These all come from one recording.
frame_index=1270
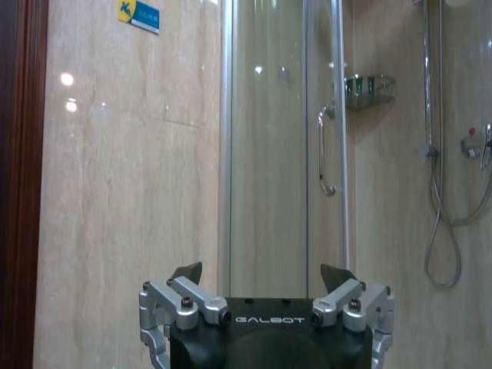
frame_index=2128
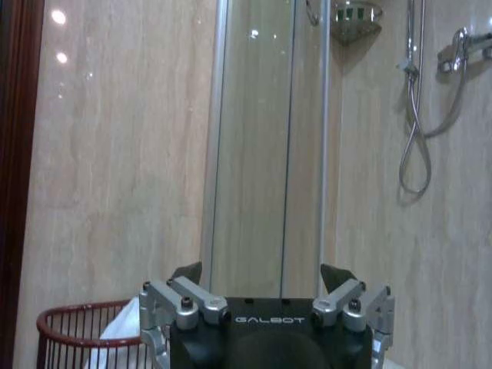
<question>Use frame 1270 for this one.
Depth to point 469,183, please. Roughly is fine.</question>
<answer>1036 mm.</answer>
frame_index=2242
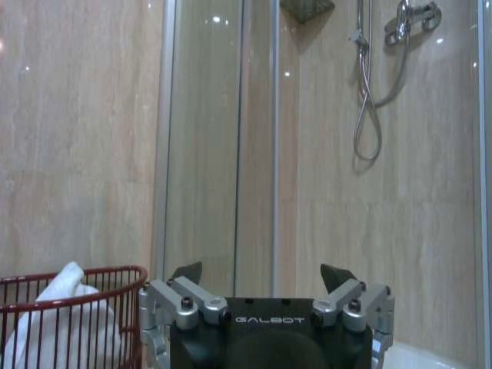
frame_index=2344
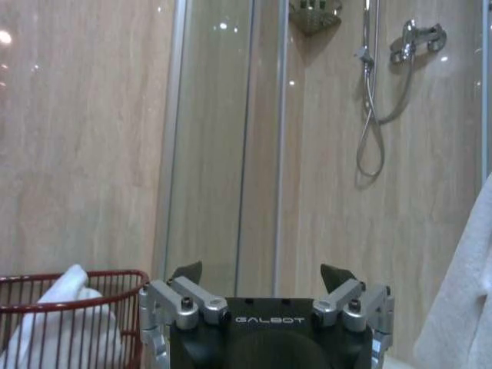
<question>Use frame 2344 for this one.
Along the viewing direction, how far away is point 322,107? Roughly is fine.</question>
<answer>1458 mm.</answer>
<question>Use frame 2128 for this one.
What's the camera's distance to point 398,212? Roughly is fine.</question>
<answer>1222 mm.</answer>
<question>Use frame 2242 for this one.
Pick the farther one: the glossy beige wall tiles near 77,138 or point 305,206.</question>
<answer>Point 305,206.</answer>
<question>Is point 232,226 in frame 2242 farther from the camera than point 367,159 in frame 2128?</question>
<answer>Nope.</answer>
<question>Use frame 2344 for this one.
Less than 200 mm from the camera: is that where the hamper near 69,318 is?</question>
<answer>Nope.</answer>
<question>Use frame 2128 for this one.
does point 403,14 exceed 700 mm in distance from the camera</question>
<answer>Yep.</answer>
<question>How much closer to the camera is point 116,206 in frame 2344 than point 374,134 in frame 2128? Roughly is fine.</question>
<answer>568 mm.</answer>
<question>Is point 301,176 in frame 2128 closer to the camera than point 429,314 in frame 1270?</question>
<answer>Yep.</answer>
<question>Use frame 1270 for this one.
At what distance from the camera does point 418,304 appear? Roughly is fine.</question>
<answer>1143 mm.</answer>
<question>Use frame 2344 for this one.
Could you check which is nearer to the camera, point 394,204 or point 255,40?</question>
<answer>Point 255,40.</answer>
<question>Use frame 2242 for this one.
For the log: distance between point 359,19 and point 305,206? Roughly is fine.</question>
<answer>787 mm.</answer>
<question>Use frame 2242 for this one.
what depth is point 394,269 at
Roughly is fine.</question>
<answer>1114 mm.</answer>
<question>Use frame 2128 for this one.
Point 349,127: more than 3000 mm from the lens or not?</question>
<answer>Nope.</answer>
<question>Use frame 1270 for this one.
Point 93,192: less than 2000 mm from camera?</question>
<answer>Yep.</answer>
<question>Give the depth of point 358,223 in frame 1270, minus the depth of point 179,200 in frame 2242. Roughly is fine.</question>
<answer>563 mm.</answer>
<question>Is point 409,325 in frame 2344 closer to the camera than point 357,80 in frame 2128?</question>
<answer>Yep.</answer>
